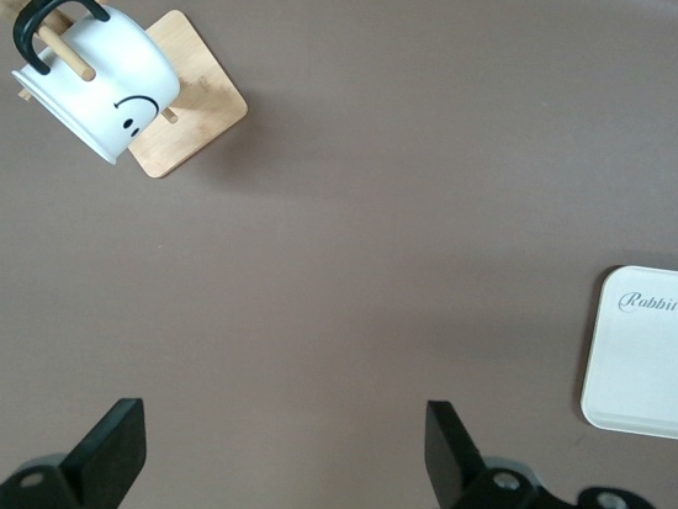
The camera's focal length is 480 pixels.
Input: How far off are the gripper fingertips from the cup at (107,110)? Tell me briefly.
Output: The cup at (107,110) sits 28.1 centimetres from the gripper's fingertips.
